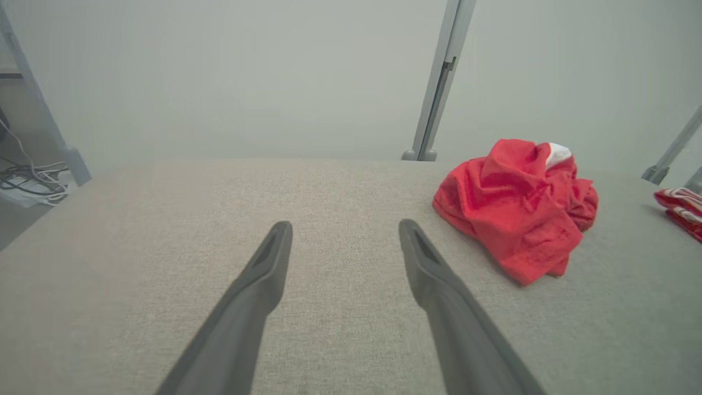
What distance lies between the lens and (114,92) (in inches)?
24.81

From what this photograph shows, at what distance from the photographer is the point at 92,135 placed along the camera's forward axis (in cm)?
68.2

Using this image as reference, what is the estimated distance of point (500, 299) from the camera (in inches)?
9.23

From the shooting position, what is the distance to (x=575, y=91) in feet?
2.544

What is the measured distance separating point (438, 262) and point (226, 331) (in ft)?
0.200

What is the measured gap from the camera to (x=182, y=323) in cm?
19.7

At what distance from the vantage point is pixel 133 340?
18.5 centimetres

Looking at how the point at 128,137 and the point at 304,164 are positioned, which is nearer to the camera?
the point at 304,164

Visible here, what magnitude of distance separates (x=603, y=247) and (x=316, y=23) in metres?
0.674

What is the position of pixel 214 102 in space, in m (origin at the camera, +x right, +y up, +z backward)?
(-0.344, 0.271, -0.676)

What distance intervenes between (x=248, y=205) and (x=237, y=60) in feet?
1.600

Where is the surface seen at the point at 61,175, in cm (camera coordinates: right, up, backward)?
(-107.0, 12.6, -94.6)

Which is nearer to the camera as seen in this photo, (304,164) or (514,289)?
(514,289)

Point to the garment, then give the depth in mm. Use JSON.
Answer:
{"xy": [515, 203], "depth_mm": 256}

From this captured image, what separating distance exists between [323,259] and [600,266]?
296 mm

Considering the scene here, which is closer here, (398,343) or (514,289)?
(398,343)

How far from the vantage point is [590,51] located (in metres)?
0.710

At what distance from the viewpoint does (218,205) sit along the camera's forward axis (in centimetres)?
31.7
